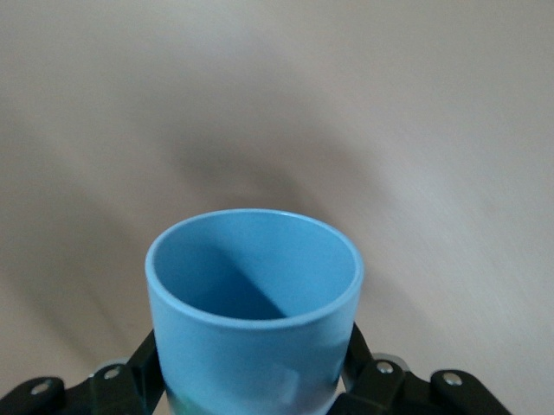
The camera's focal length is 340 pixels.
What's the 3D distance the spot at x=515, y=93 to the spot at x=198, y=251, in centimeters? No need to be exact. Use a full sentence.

A straight line from the spot at x=515, y=93 to the spot at x=198, y=251 would be 19 centimeters long.

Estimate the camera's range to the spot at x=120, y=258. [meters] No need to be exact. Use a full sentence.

Looking through the camera, the spot at x=120, y=258 is about 0.25 meters away.

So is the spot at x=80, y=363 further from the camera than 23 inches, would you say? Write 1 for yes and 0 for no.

0

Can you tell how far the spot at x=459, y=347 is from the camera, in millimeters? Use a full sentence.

Along the camera's viewing axis, the spot at x=459, y=347 is 208 millimeters out.

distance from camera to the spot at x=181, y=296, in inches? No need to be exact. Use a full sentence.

The distance between the lens and the spot at x=181, y=296 is 6 inches.

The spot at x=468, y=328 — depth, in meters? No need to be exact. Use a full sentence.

The spot at x=468, y=328 lies at roughly 0.21 meters from the camera.

